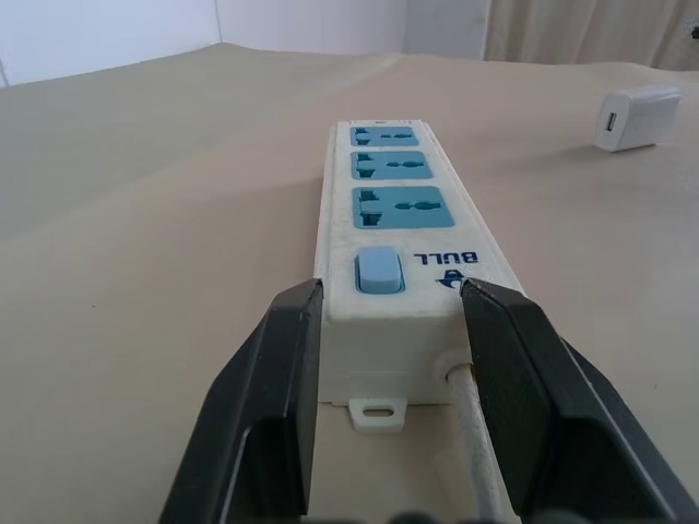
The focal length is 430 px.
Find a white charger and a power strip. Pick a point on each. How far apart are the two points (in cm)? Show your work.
White charger: pixel (635, 119), depth: about 26.4 cm
Power strip: pixel (404, 234), depth: about 13.9 cm
Offset in the image plane: about 17.9 cm
Depth offset = 26.4 - 13.9 = 12.5 cm
Total distance = sqrt(offset in the image plane^2 + depth offset^2) = sqrt(17.9^2 + 12.5^2) = 21.8 cm
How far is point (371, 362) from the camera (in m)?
0.113
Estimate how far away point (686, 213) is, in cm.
21.5
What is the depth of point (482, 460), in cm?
9.9
